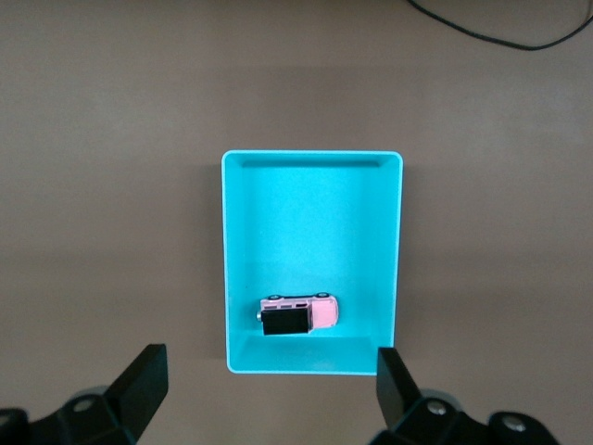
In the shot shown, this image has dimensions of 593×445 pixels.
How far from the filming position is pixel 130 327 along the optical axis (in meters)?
0.624

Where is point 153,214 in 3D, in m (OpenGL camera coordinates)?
(-0.241, 0.016, -0.594)

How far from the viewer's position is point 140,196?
0.590 metres

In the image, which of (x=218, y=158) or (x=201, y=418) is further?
(x=201, y=418)

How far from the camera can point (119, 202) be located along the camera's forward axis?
0.592 m

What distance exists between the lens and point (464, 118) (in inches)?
22.19

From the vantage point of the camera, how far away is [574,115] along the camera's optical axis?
1.838 ft

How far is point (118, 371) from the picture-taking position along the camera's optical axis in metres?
0.636

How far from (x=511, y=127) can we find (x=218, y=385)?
0.658 metres

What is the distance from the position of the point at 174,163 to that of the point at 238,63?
0.617 feet

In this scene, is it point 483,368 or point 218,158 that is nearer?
point 218,158

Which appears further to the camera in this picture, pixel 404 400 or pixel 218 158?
pixel 218 158

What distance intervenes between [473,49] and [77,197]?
0.677 meters

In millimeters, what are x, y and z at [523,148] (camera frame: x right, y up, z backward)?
(360, 120, -569)

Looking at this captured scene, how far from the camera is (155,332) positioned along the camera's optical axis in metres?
0.624

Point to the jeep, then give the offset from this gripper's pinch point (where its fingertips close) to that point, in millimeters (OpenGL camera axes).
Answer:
[298, 314], offset (11, -83, -399)

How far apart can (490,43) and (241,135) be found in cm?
41.2

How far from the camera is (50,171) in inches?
23.06
